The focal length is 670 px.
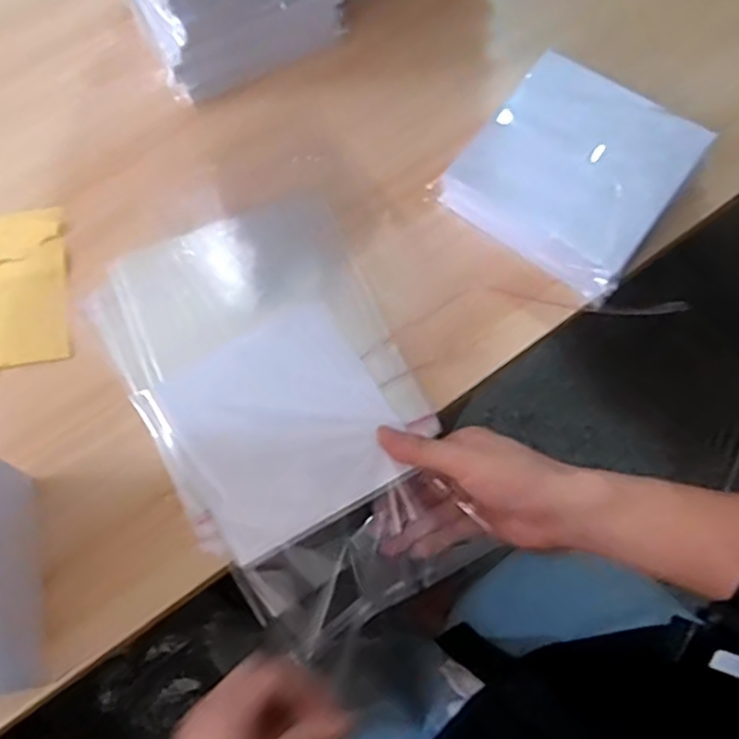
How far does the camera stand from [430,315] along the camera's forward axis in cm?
55.8

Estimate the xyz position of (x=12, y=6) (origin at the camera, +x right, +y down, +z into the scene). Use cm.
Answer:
(-31.5, -31.7, 58.4)

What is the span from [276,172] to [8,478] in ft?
1.34

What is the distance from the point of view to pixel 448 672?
0.54m

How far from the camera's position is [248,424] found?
0.50 metres

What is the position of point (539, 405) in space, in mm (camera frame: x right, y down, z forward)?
(335, 79, 1406)

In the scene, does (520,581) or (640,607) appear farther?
(520,581)

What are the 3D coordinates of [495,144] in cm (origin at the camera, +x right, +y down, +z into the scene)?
(9.4, -17.2, 54.9)

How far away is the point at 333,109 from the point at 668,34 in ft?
1.23

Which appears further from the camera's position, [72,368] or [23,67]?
[23,67]

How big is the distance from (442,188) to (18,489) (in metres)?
0.40

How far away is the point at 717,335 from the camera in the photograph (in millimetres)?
1535

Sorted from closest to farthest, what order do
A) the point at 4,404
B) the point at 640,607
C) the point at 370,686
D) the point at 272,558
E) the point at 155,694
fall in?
the point at 272,558 → the point at 4,404 → the point at 640,607 → the point at 370,686 → the point at 155,694

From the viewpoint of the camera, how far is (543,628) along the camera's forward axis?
0.58 m

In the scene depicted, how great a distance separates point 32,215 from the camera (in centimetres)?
56.0

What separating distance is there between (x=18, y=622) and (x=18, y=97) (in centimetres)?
46.7

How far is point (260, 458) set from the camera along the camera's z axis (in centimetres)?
48.9

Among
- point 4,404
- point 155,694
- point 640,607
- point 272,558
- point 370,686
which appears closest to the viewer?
point 272,558

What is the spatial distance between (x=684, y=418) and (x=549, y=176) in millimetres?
1060

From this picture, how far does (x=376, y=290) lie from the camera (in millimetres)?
555

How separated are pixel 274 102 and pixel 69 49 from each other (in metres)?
0.19

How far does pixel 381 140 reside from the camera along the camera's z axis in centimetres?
67.9

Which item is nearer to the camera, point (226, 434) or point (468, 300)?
point (226, 434)
